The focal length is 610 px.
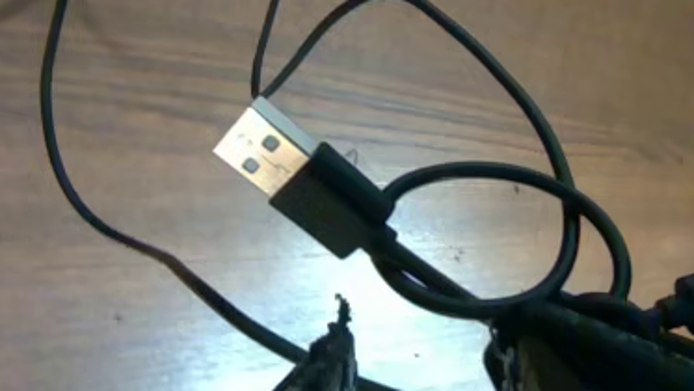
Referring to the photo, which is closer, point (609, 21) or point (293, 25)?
point (293, 25)

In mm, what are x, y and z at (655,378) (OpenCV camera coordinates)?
(49, 29, 91)

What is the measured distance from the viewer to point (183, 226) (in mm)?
307

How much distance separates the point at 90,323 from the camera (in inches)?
11.88

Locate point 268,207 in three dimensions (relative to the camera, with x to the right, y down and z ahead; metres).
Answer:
(-0.039, 0.006, 0.326)

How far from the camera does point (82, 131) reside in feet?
0.89

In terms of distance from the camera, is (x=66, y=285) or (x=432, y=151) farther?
(x=432, y=151)

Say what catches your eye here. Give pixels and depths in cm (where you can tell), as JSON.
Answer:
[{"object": "USB-A plug", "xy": [287, 168], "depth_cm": 10.2}, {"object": "thin black cable", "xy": [432, 272]}]

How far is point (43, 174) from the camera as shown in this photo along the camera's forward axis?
269 mm

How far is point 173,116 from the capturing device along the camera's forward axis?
28.6cm

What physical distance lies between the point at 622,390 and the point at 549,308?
0.02 metres

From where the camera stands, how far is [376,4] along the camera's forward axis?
314mm

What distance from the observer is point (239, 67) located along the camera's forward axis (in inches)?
11.47

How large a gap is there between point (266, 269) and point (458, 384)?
202mm

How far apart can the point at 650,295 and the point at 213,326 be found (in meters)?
0.44

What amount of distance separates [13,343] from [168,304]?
6.3cm

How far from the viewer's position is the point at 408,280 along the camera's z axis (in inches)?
4.24

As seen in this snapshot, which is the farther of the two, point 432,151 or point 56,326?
point 432,151
